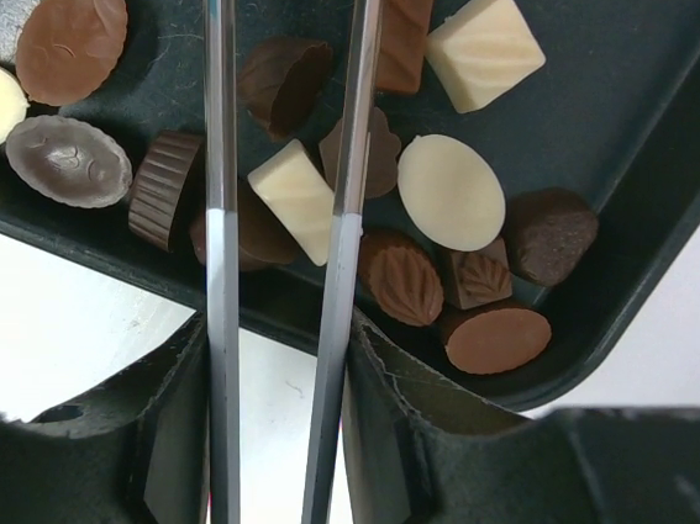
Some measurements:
What's the brown chocolate at (553, 222)'s width? Measure in metres.
About 0.029 metres across.
From the black tray at (669, 31), how far is the brown chocolate at (553, 222)? Measure in metres.
Roughly 0.070 metres in a straight line.
Find the distance between the black tray at (669, 31) and the camera. Measure in metres.
Roughly 0.165 metres from the viewpoint.
